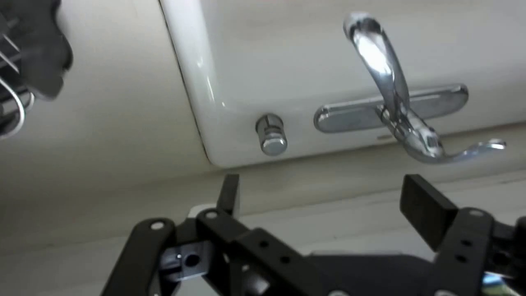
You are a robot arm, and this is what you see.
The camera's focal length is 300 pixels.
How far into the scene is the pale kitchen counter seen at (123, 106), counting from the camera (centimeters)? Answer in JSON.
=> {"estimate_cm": 43.6}
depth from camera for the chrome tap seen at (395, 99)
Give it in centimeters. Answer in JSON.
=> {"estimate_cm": 35.0}
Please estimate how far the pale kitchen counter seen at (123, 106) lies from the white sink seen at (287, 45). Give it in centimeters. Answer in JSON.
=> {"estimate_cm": 25.0}
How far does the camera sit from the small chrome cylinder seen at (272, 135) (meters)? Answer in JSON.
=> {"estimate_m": 0.443}
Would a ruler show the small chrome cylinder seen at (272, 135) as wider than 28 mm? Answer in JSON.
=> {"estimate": true}
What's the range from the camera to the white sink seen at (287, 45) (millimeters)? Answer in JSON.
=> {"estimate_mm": 409}
